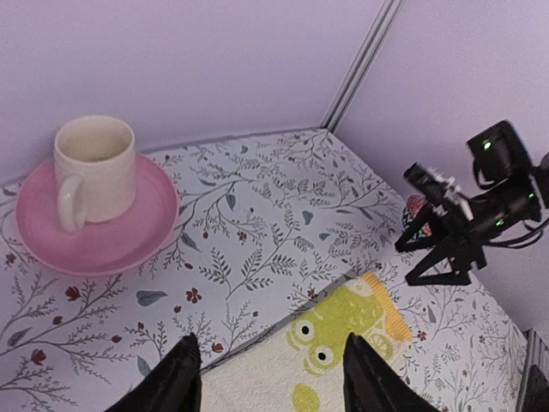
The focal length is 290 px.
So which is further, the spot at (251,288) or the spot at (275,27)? spot at (275,27)
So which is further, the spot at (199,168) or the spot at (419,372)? spot at (199,168)
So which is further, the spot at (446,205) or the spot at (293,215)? spot at (293,215)
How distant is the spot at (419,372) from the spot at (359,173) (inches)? 16
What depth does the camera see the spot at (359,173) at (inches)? 24
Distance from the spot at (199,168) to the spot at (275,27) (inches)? 10
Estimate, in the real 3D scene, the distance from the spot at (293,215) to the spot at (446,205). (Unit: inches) 9
